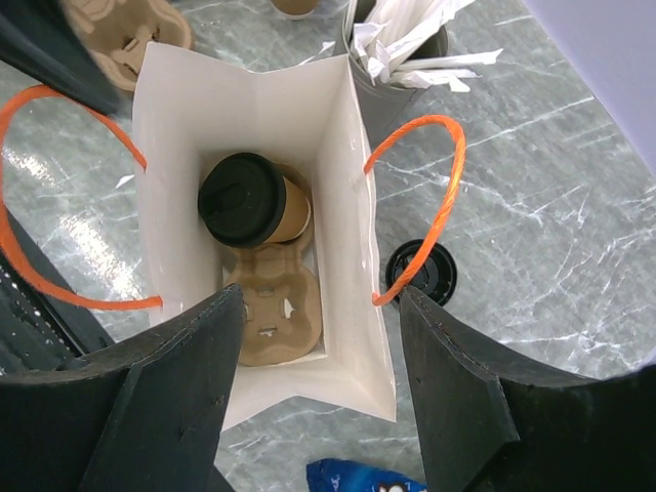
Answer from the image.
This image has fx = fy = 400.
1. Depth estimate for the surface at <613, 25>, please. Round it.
51 centimeters from the camera.
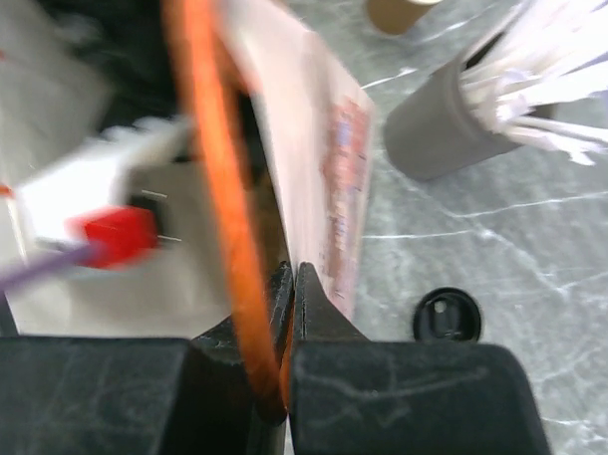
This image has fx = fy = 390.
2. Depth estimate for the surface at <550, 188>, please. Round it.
53 centimeters from the camera.
